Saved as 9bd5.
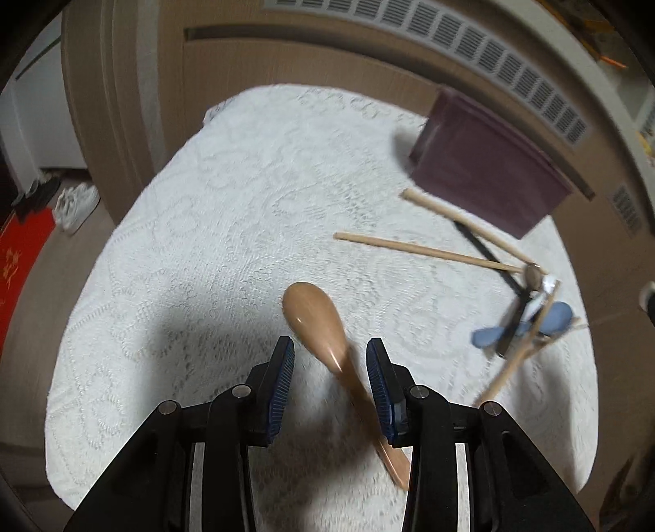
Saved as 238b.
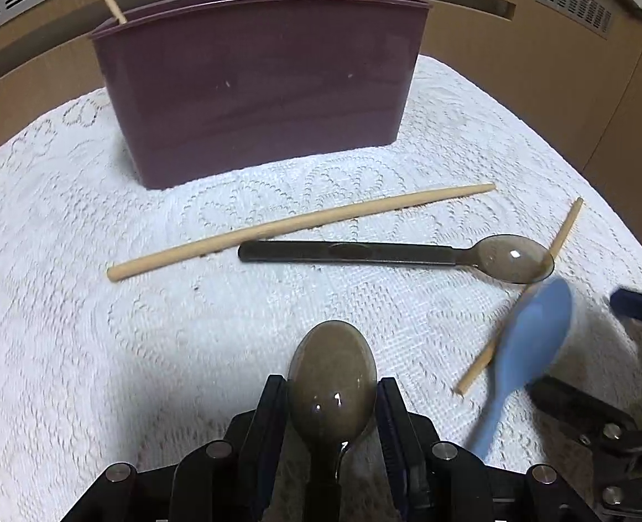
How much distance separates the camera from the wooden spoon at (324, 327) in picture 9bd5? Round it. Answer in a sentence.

Its depth is about 0.13 metres.

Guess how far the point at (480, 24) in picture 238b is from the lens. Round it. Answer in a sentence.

I'd say 0.35 metres.

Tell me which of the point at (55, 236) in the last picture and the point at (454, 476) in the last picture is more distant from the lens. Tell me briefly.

Farther: the point at (55, 236) in the last picture

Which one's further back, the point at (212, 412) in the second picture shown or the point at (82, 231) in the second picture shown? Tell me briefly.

Probably the point at (82, 231) in the second picture shown.

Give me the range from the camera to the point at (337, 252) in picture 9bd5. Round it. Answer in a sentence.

It's roughly 0.17 metres from the lens.

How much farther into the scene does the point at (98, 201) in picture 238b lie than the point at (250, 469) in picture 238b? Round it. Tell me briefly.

by 0.11 metres

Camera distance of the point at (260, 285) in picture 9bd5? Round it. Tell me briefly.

Looks like 0.15 metres.

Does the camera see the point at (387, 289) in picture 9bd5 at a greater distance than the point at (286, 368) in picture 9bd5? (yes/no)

yes

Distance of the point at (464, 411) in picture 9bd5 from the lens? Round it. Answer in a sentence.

Its depth is about 0.07 metres.

